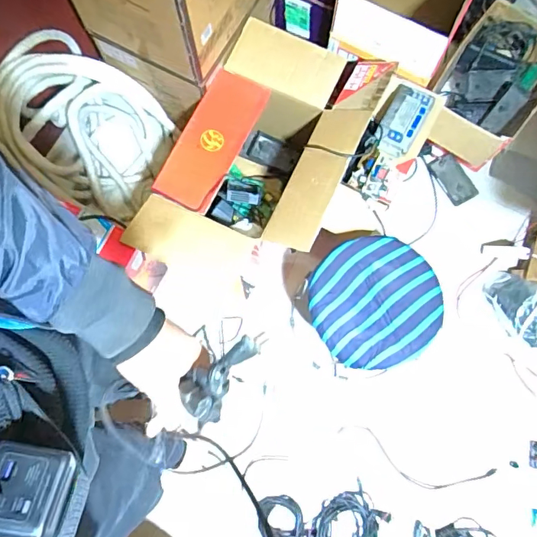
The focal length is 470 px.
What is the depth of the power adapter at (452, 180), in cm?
141.0
